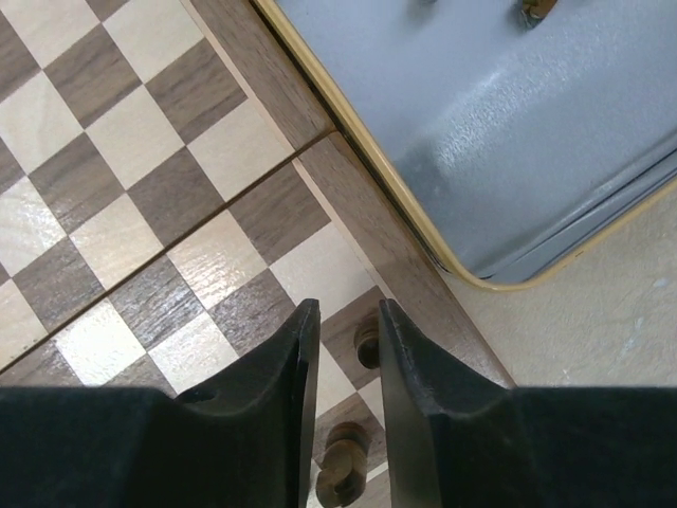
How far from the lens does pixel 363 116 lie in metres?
0.20

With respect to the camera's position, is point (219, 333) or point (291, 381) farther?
point (219, 333)

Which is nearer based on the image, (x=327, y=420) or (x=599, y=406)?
(x=599, y=406)

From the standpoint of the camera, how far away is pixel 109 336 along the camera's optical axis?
0.19 m

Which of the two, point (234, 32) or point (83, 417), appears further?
point (234, 32)

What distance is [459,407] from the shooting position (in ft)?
0.22

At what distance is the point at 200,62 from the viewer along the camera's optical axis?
18.0 cm

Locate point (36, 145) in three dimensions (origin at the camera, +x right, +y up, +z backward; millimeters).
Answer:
(-122, 44, -188)

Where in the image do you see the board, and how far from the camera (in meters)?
(56,192), 0.188 meters

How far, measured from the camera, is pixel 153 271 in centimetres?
18.5

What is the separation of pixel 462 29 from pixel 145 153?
0.14m

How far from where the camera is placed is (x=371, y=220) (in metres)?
0.18

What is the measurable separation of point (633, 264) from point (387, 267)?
10.8 centimetres

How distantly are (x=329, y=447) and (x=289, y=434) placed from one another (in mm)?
93

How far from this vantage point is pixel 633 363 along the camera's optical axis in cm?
19.3

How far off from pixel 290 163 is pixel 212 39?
0.187 ft

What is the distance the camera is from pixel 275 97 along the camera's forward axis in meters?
0.18

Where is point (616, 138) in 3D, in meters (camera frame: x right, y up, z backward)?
(0.116, 0.048, -0.187)

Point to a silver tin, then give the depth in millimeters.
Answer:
[552,127], 189 millimeters
